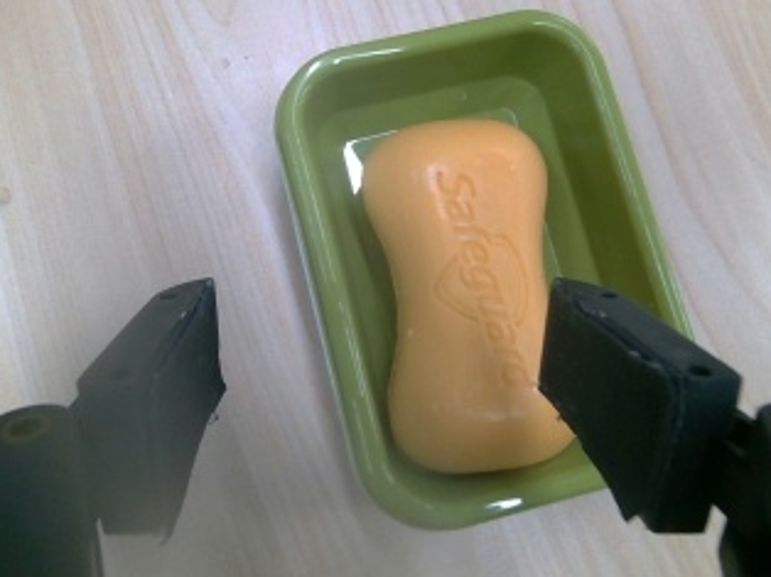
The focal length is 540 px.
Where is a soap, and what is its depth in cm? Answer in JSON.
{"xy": [455, 283], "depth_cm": 13.1}
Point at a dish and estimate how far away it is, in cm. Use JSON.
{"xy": [394, 72], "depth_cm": 15.3}
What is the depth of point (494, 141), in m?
0.139
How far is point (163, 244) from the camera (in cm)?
17.2
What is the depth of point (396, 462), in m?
0.134
